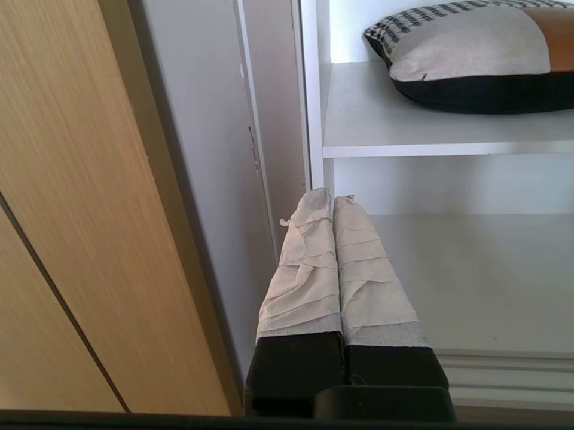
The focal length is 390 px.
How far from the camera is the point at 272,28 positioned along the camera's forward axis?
0.394 meters

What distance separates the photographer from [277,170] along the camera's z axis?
1.615 ft

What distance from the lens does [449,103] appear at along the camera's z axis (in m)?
0.592

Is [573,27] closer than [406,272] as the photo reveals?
Yes

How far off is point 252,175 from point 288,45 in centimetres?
16.3

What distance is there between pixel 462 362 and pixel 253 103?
25.75 inches

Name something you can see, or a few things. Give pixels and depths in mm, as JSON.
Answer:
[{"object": "cushion", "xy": [506, 54], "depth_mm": 543}]

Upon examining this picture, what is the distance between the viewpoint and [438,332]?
31.82 inches

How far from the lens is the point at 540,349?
766mm

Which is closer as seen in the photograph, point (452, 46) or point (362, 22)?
point (452, 46)

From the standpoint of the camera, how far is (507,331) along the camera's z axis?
31.46 inches

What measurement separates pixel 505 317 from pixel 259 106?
720mm

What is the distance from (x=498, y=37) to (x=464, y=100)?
0.094 metres

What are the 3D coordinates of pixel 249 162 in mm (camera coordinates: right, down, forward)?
(-46, -65, 480)

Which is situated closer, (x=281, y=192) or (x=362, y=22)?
(x=281, y=192)

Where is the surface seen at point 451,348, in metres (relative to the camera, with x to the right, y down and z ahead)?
(0.336, 0.273, 0.780)

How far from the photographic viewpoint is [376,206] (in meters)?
1.092

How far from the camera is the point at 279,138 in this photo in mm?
465
